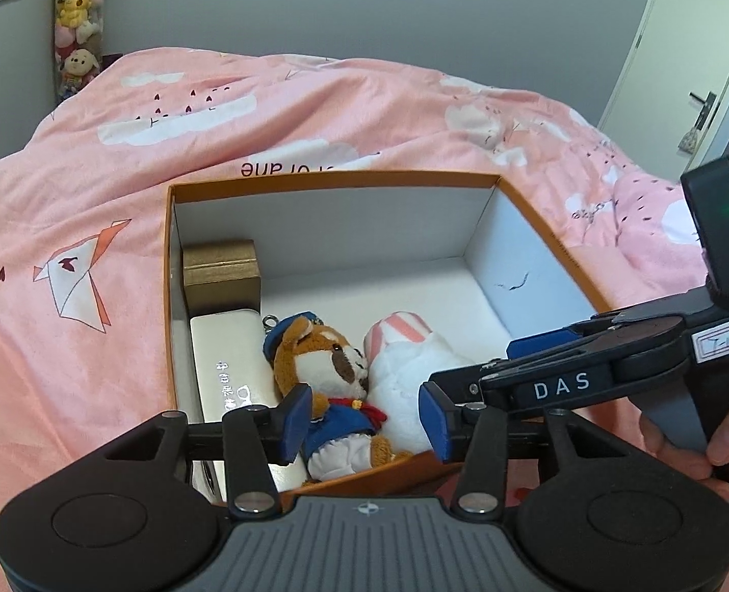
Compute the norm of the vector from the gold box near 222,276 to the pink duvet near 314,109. About 0.324 meters.
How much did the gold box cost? Can't tell from the photo
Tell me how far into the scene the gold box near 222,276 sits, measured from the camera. About 0.265 meters.
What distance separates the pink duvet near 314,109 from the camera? About 0.476 meters.
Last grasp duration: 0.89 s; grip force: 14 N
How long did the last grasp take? 0.89 s
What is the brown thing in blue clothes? It is a small plush animal toy.
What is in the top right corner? A white door
